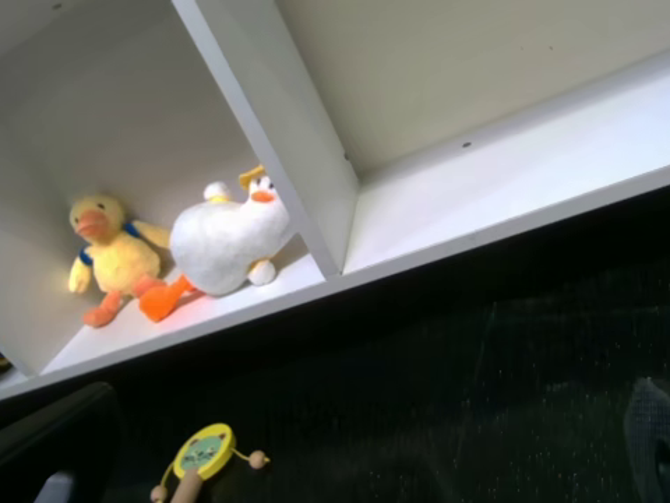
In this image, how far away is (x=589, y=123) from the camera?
35.1 centimetres

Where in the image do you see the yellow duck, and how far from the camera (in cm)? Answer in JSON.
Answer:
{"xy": [105, 252], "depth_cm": 46.4}

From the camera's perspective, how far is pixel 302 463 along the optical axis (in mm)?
312

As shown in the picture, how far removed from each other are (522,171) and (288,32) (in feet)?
0.803

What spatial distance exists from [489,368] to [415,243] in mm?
98

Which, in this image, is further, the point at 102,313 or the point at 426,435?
the point at 102,313

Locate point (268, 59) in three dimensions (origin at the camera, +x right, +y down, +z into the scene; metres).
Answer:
(-0.048, -0.140, 0.335)

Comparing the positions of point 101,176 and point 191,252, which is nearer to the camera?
point 191,252

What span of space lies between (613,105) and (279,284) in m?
0.298

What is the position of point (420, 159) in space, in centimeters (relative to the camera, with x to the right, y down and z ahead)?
(8.5, -9.0, 45.0)

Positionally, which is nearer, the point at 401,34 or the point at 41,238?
the point at 401,34

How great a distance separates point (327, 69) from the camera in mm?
441

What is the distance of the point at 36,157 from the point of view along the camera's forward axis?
1.608 ft

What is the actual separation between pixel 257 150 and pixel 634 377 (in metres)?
0.259

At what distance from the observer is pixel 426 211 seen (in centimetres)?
35.0

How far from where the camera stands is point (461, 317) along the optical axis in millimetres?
365

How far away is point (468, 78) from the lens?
0.433 meters

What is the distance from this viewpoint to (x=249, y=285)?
1.228 ft
